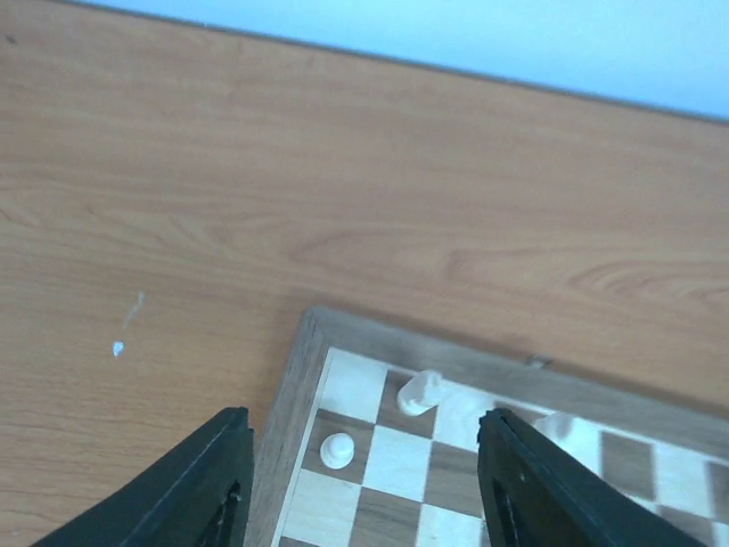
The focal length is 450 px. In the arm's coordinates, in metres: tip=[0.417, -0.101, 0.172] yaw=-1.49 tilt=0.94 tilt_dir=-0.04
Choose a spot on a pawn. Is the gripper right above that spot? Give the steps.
Pawn: pixel (337, 447)
Going straight down, the gripper lands at: (321, 482)
Gap right in the picture ≈ 0.006 m
Gap up in the picture ≈ 0.015 m
Picture right, in the arm's axes = (cos(yaw), sin(yaw)) = (cos(-1.49), sin(-1.49)) = (0.081, -0.997)
Picture up, in the arm's axes = (-sin(yaw), cos(yaw)) = (0.997, 0.081)
Move = gap right × picture right + gap up × picture up = 0.006 × (0.081, -0.997) + 0.015 × (0.997, 0.081) = (0.015, -0.005) m
Target = tip + move = (0.417, -0.101) + (0.015, -0.005) = (0.432, -0.106) m
Distance to move = √(0.015² + (-0.005)²) = 0.016 m
Lined up (within 0.02 m)? 0.016 < 0.02, so yes
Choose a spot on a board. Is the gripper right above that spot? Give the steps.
Board: pixel (406, 490)
Going straight down, the gripper lands at: (321, 482)
Gap right in the picture ≈ 0.041 m
Gap up in the picture ≈ -0.003 m
Picture right, in the arm's axes = (cos(yaw), sin(yaw)) = (cos(-1.49), sin(-1.49)) = (0.081, -0.997)
Picture up, in the arm's axes = (-sin(yaw), cos(yaw)) = (0.997, 0.081)
Move = gap right × picture right + gap up × picture up = 0.041 × (0.081, -0.997) + (-0.003) × (0.997, 0.081) = (0.000, -0.041) m
Target = tip + move = (0.417, -0.101) + (0.000, -0.041) = (0.417, -0.142) m
Distance to move = √(0.000² + (-0.041)²) = 0.041 m
Lined up (within 0.02 m)? 0.041 ≥ 0.02, so no
